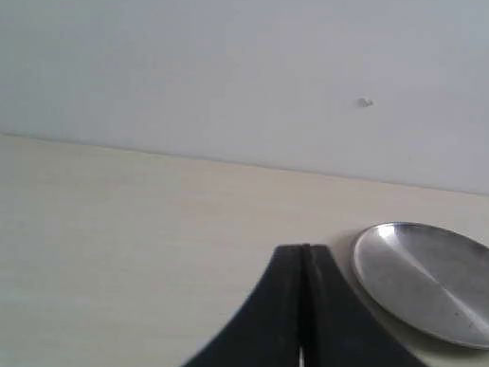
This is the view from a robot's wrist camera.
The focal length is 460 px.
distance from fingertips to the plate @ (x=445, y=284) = 0.425 metres
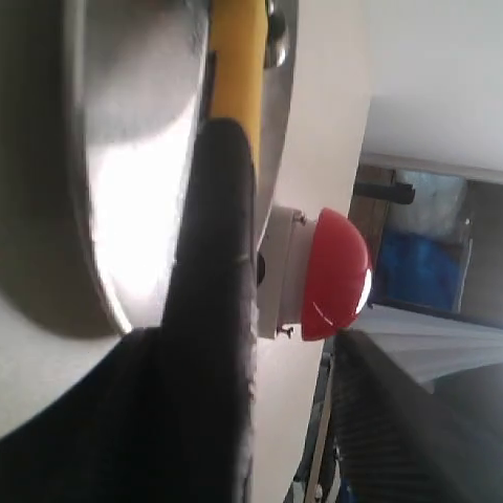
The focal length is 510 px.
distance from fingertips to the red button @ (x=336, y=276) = 0.204 metres
